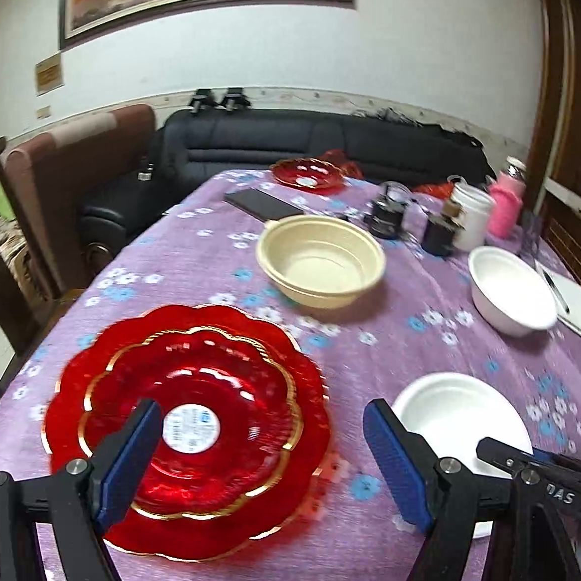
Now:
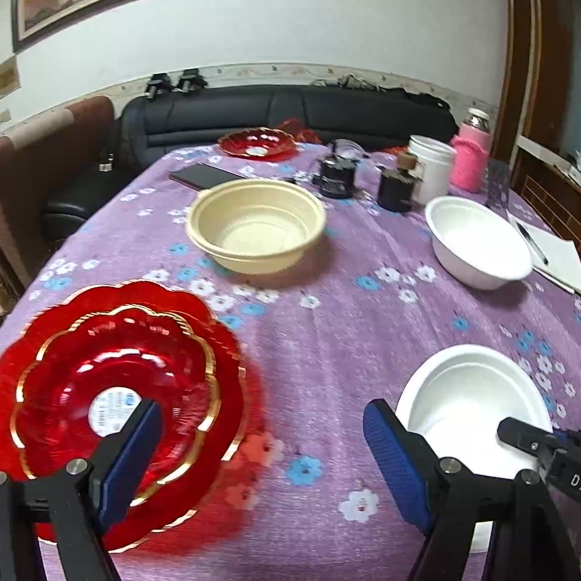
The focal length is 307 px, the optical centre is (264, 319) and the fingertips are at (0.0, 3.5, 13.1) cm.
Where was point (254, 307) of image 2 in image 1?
[318, 339]
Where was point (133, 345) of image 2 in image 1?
[208, 365]
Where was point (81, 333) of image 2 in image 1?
[154, 348]
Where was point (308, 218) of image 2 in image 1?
[367, 260]
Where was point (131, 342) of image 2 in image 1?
[206, 362]
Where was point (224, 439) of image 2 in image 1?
[309, 460]
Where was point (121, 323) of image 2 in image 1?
[196, 343]
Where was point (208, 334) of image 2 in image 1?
[286, 363]
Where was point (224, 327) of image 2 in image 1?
[305, 358]
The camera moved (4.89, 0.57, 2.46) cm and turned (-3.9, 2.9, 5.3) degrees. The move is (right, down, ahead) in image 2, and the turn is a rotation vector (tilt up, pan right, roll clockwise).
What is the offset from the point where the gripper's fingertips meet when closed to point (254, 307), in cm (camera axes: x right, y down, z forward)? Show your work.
Same point in image 1: (318, 339)
Lens distortion: small
Corrected for the turn = (318, 339) rotated by (3.9, -2.9, -5.3) degrees = (303, 314)
Shift in x = 303 - 254 = 49 px
Pixels from centre = 303 - 264 = 39 px
Depth = (focal length * move right - pixels from centre * move ahead) / shift = (307 * 4.89 - 39 * 2.46) / 49 = (1501.23 - 95.94) / 49 = 1405.29 / 49 = 28.7 cm
Right of the camera = (x - centre x) * depth / focal length = (254 - 264) * 28.7 / 307 = -0.9 cm
Down from the camera = (y - centre y) * depth / focal length = (307 - 319) * 28.7 / 307 = -1.1 cm
From the fingertips = (right, down, depth) - fingertips = (-0.9, -1.1, 28.7) - (0.0, 3.5, 13.1) = (-0.9, -4.6, 15.6) cm
Between the fingers? no
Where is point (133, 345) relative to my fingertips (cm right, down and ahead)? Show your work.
Same point in image 1: (208, 365)
Lens distortion: too large to triangulate
Depth by eye: about 23.4 cm
Right of the camera: about -10.6 cm
Down from the camera: about 2.1 cm
From the fingertips = (right, down, depth) - fingertips = (-10.6, 2.1, 23.4) - (0.0, 3.5, 13.1) = (-10.6, -1.4, 10.3) cm
Between the fingers? no
